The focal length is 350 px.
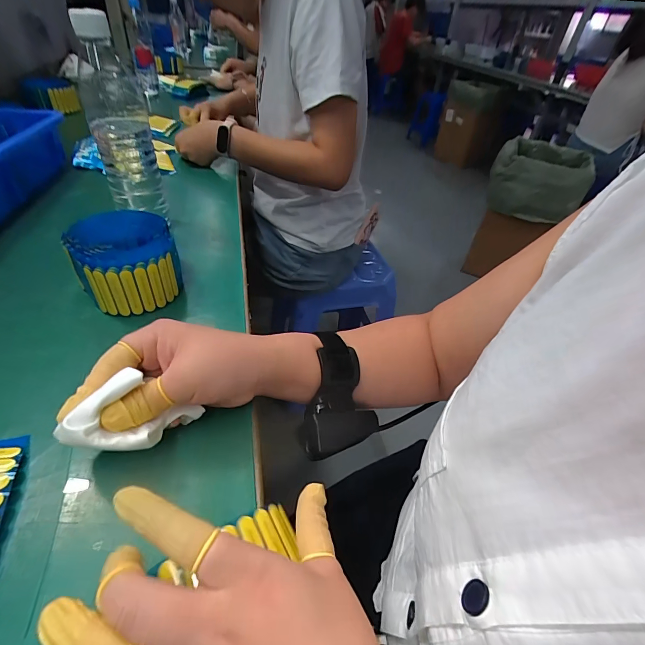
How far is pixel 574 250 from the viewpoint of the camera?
0.20 meters

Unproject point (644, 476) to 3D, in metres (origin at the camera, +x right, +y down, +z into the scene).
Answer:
(0.122, 0.058, 0.134)

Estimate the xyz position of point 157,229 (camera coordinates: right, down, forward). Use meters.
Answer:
(-0.175, -0.099, 0.377)

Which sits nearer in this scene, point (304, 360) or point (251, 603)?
point (251, 603)

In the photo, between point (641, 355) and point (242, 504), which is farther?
point (242, 504)

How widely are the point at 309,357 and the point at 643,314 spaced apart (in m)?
0.20

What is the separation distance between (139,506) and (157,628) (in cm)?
4.9

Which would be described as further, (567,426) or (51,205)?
(51,205)

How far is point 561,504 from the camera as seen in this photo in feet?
0.50

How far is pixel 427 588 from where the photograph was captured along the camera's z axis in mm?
193

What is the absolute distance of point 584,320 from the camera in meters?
0.17

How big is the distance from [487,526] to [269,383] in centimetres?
16.4

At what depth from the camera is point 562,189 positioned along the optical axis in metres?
1.41

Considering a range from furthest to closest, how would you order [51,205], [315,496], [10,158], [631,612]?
[51,205]
[10,158]
[315,496]
[631,612]

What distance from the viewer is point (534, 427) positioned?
16.9cm

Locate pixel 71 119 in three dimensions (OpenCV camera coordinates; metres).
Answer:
(-0.579, -0.467, 0.817)

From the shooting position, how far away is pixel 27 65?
1.06m

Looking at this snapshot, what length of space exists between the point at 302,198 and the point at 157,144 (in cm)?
29.9

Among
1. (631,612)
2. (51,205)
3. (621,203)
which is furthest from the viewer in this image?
(51,205)

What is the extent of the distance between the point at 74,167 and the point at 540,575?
2.607 feet

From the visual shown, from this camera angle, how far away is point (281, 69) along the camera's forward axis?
0.54 metres

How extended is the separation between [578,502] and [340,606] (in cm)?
11.7

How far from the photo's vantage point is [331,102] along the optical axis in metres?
0.56
